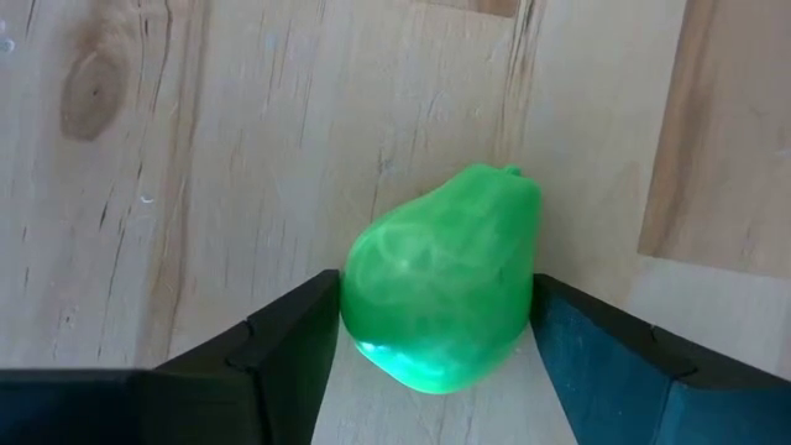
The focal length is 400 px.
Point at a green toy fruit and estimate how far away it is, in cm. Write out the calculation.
Position in the image: (438, 273)
Edge pixels: (426, 392), (446, 183)
Apparent span = sqrt((446 - 426)^2 + (392 - 183)^2) = 210 px
Actual span: about 5.0 cm
Depth = focal length * actual span / apparent span = 400 * 5.0 / 210 = 9.5 cm
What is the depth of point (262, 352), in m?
0.063
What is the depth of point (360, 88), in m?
0.102
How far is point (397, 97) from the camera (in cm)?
10.2
